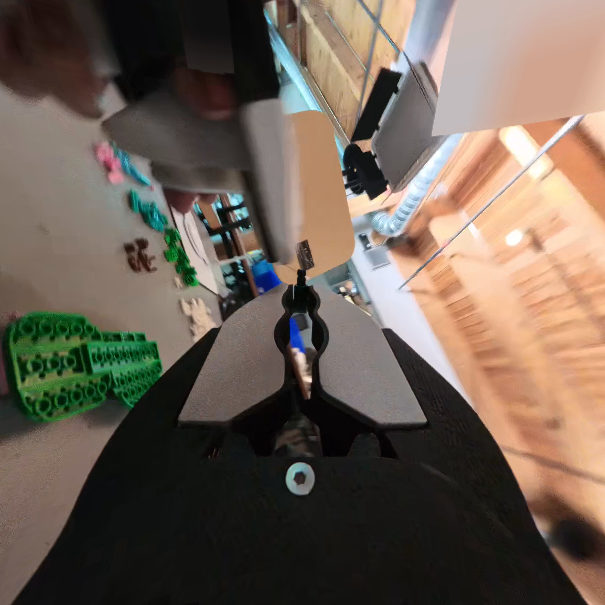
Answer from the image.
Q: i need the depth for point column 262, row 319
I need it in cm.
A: About 9.9 cm
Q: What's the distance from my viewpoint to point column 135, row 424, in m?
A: About 0.063 m
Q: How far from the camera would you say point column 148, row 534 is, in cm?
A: About 4.3 cm
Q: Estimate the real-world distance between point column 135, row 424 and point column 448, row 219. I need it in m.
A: About 3.769 m
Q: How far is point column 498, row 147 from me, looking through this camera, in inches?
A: About 98.7 in
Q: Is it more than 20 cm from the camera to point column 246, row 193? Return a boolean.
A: False
